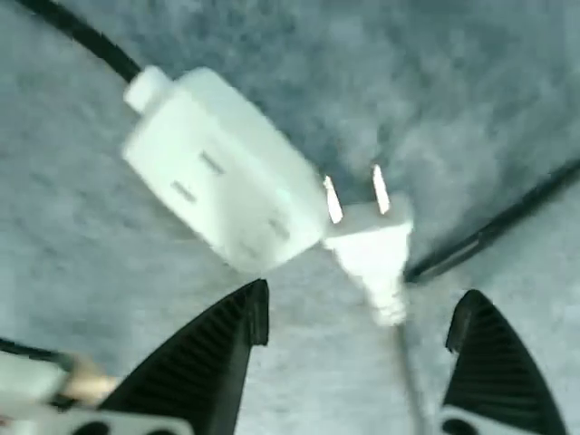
What's the depth to the spot at (52, 146)? Roughly is fine. Don't use digits.
Thirteen centimetres.
Check whether the distance from the camera to the white outlet block located at (222, 173) exceeds 20 centimetres. Answer yes or no.
No.
What's the straight distance from the spot at (52, 146) over to the white outlet block located at (222, 173)? Roughly is fine. Don't use digits.
Seven centimetres.
If I drew a straight line from the spot at (387, 34) to the spot at (489, 372), how long would it be? Roughly is fine. Don't use digits.
Seven centimetres.
